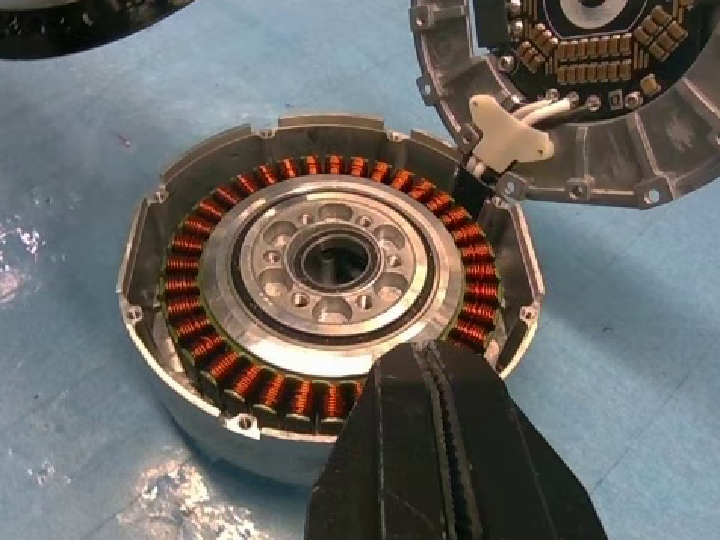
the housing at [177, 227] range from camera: 15cm
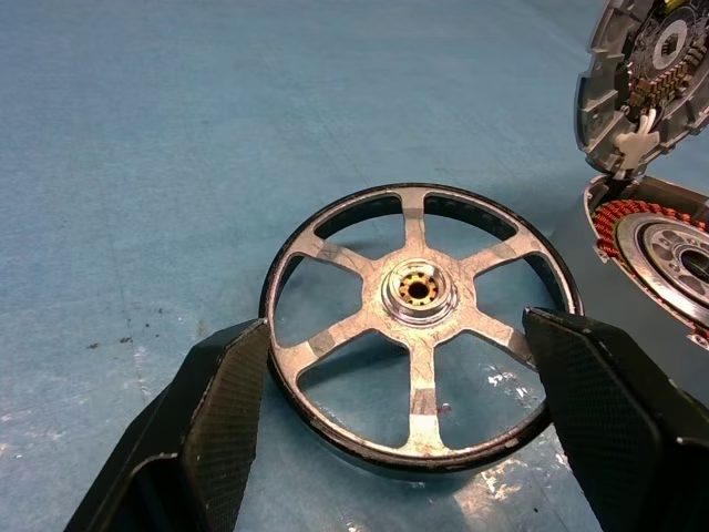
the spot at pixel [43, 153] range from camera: 16cm
